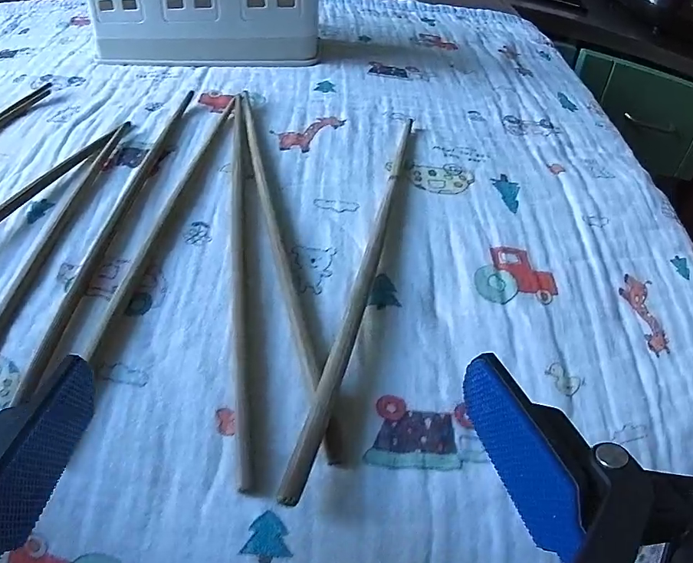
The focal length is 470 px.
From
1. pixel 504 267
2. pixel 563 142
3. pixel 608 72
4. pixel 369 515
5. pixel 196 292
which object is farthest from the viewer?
pixel 608 72

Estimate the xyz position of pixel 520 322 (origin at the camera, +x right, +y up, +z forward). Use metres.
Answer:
(0.079, -0.020, 0.203)

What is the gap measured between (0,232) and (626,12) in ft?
3.42

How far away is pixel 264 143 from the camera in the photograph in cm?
26.0

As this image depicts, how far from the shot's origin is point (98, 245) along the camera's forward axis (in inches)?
7.64

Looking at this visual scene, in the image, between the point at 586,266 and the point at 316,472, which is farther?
the point at 586,266

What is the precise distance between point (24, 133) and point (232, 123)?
5.81 inches

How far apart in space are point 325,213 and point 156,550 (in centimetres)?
16.8

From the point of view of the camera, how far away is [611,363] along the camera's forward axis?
0.19 m

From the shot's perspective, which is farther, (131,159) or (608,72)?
(608,72)

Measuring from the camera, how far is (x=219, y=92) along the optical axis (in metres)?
0.30

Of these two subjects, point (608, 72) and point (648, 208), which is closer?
point (648, 208)

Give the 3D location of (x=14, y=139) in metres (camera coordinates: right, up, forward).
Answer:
(-0.220, 0.092, 0.249)

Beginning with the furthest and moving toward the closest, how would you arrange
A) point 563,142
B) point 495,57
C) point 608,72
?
point 608,72, point 495,57, point 563,142

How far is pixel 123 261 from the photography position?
0.20m

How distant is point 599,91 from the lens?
66.8 cm

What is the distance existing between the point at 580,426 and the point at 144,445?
168 mm

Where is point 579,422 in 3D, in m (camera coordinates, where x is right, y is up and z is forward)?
(0.098, -0.060, 0.174)

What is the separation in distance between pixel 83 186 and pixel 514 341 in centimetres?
22.7

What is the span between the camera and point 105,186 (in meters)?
0.23

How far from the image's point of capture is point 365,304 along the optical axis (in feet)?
0.63

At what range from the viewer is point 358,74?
0.34 metres

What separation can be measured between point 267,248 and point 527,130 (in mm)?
217
